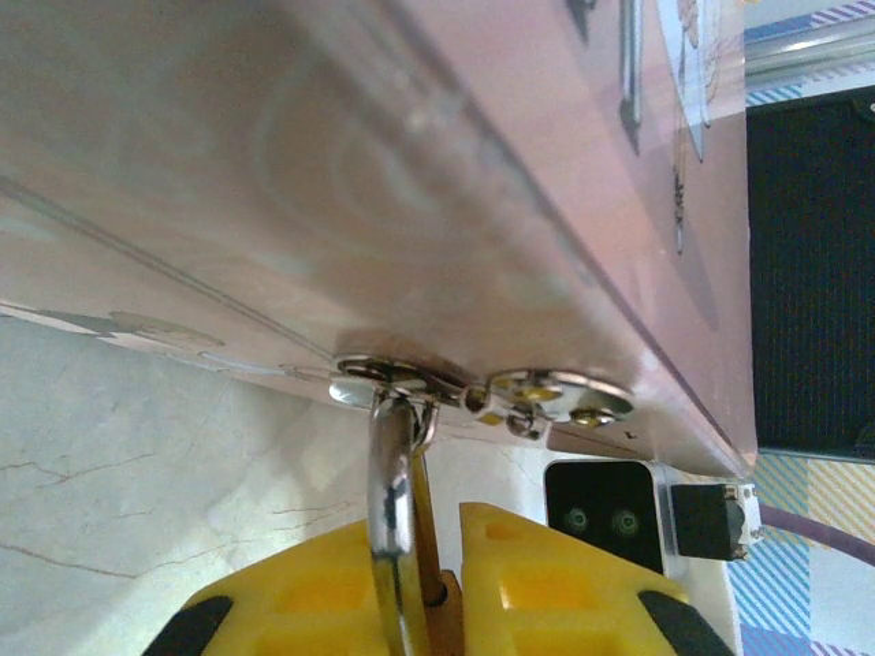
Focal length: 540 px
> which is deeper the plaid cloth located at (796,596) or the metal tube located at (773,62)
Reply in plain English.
Of the plaid cloth located at (796,596) and the metal tube located at (773,62), the more remote from the camera is the metal tube.
